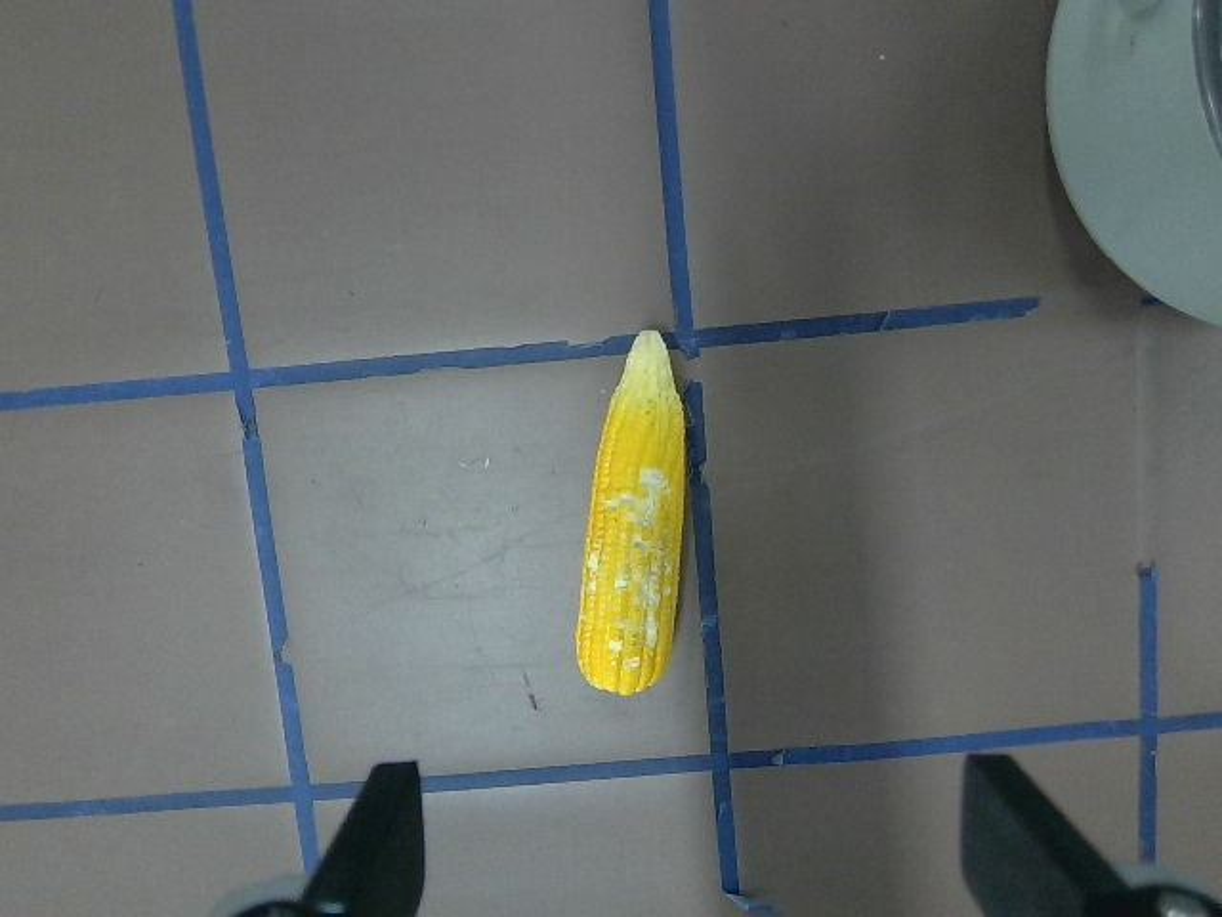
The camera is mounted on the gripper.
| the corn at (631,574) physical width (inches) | 2 |
